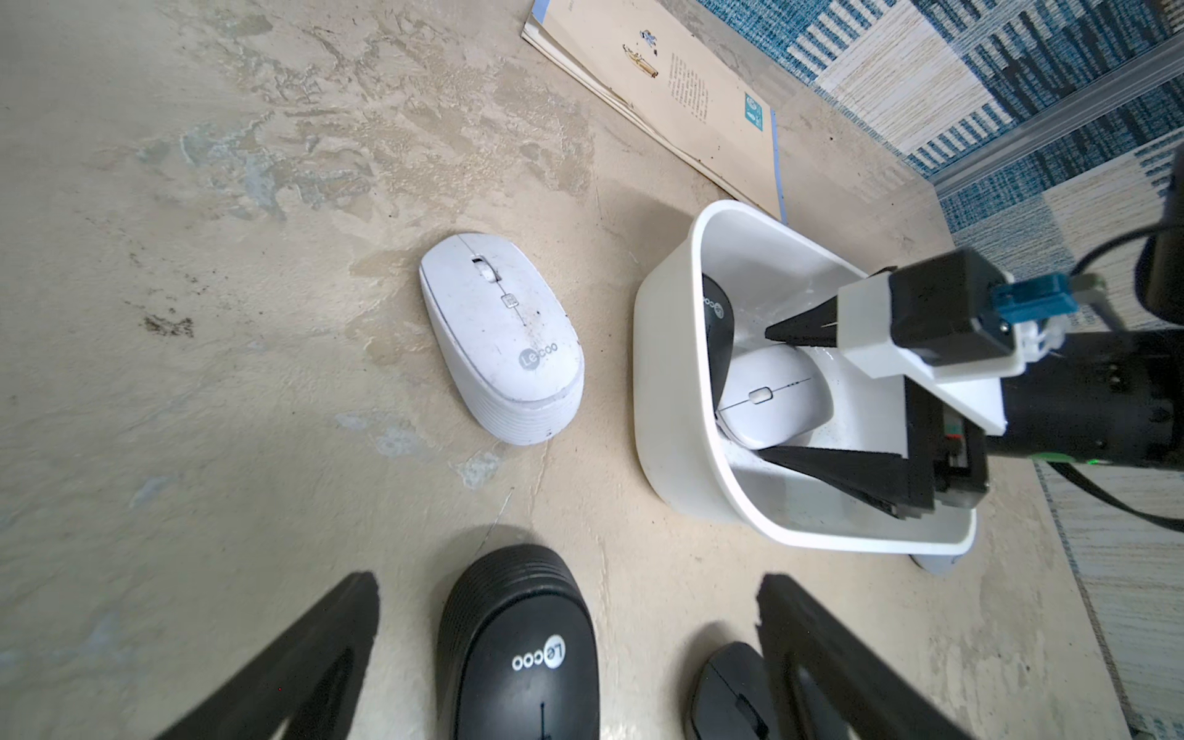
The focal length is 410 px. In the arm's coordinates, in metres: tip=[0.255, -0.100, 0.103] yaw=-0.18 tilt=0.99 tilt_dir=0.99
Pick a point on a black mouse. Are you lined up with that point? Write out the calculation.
Black mouse: at (515, 643)
Where the gripper would land if lowered straight down: (476, 578)
Error right in the image: about 0.011 m
Error up in the image: about -0.018 m
Image right, in the arm's axes = (cos(yaw), sin(yaw)) = (cos(-0.18), sin(-0.18)) = (0.984, -0.179)
Image up, in the arm's axes = (-sin(yaw), cos(yaw)) = (0.179, 0.984)
Move = error right * image right + error up * image up = 0.011 * (0.984, -0.179) + (-0.018) * (0.179, 0.984) = (0.008, -0.020) m
New position = tip + move = (0.255, -0.100) + (0.008, -0.020) = (0.263, -0.120) m
Length of the move = sqrt(0.008^2 + (-0.020)^2) = 0.022 m
Lined up (within 0.02 m)? 0.022 >= 0.02, so no
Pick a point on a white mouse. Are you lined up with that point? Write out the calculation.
White mouse: at (774, 402)
Where the gripper would land if lowered straight down: (476, 578)
Error right in the image: about 0.174 m
Error up in the image: about 0.086 m
Image right, in the arm's axes = (cos(yaw), sin(yaw)) = (cos(-0.18), sin(-0.18)) = (0.984, -0.179)
Image up, in the arm's axes = (-sin(yaw), cos(yaw)) = (0.179, 0.984)
Move = error right * image right + error up * image up = 0.174 * (0.984, -0.179) + 0.086 * (0.179, 0.984) = (0.187, 0.053) m
New position = tip + move = (0.255, -0.100) + (0.187, 0.053) = (0.442, -0.047) m
Length of the move = sqrt(0.187^2 + 0.053^2) = 0.194 m
Lined up (within 0.02 m)? 0.194 >= 0.02, so no
